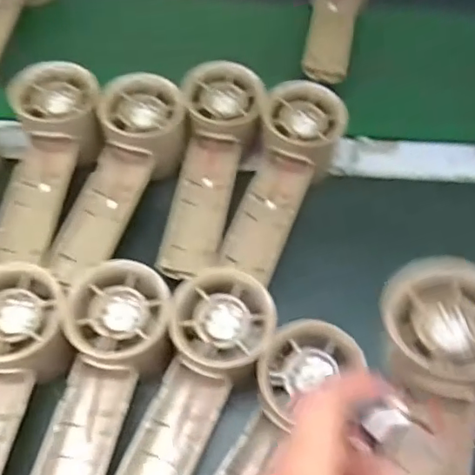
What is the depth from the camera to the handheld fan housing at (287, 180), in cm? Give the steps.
Opposite edges: (319, 83), (236, 268)
Actual size across the line of sight ≈ 13.7 cm
Apparent size = √((319 − 236)² + (268 − 83)²) = 203 px
Focal length ≈ 560 px
Depth = focal length × actual size / apparent size = 560 × 13.7 / 203 = 37.8 cm
